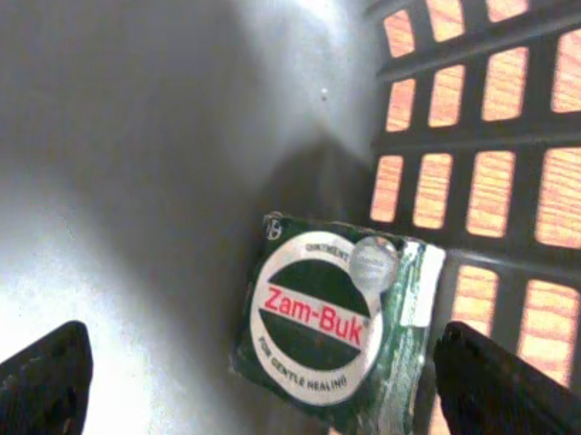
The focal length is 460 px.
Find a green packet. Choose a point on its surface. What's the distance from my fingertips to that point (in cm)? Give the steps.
Where the fingertips would meet: pixel (254, 350), depth ≈ 9.5 cm
Green packet: pixel (330, 347), depth ≈ 15.0 cm
Forward = object depth - fingertip depth = 15.0 - 9.5 = 5.5 cm
Right of the fingertips ≈ 2.4 cm
Down from the fingertips ≈ 1.8 cm
Total distance = sqrt(forward^2 + right^2 + down^2) = sqrt(5.5^2 + 2.4^2 + 1.8^2) = 6.3 cm
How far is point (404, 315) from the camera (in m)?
0.140
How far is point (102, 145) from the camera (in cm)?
17.1
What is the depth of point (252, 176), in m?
0.192
